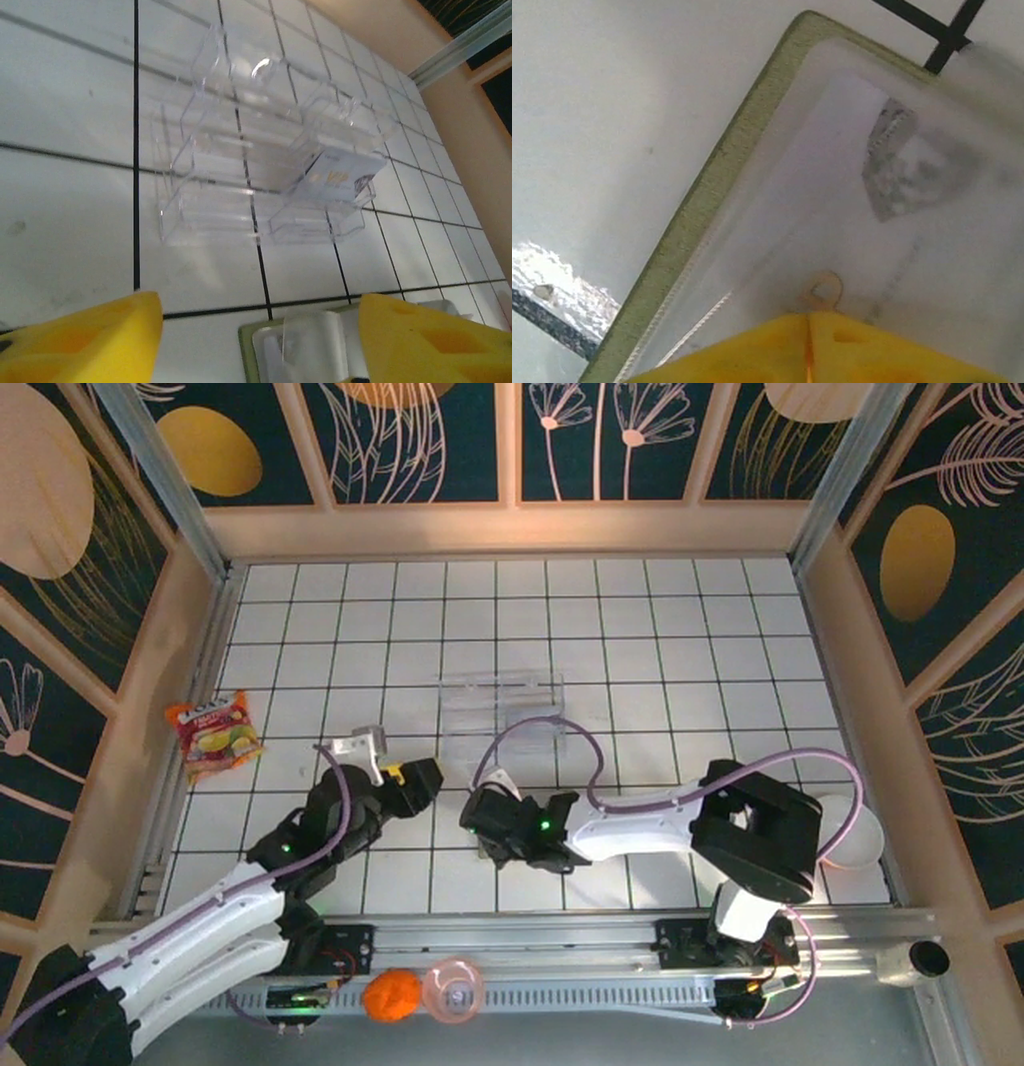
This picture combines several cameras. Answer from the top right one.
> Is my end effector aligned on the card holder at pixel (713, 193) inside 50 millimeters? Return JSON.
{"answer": true}
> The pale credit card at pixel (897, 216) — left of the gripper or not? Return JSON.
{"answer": false}
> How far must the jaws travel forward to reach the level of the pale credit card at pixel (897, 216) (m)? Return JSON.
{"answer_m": 0.014}
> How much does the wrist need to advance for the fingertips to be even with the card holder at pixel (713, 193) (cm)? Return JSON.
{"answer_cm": 2.2}
